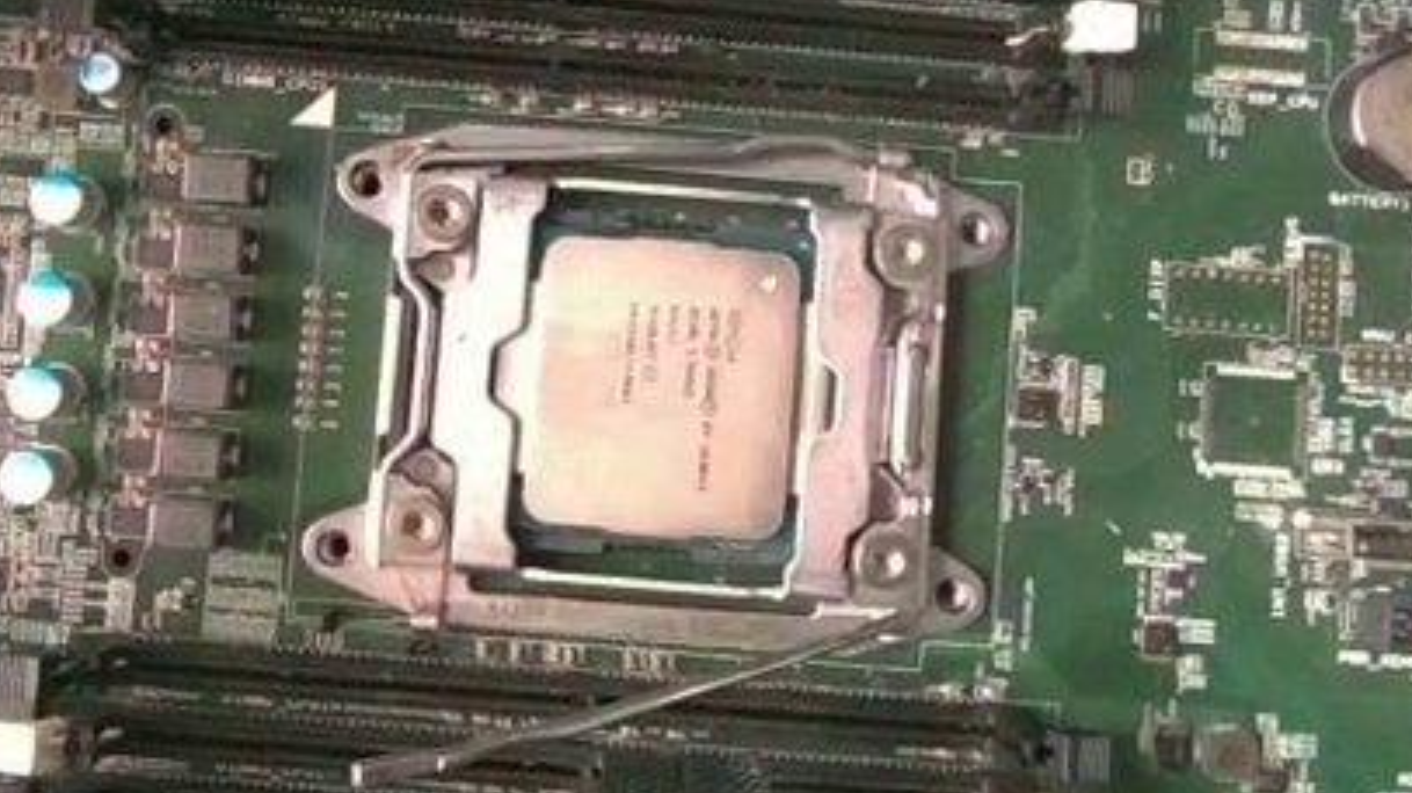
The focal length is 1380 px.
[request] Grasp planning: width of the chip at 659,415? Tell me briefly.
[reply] Roughly 39 mm.
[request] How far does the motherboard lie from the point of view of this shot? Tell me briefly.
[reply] Estimated at 209 mm.
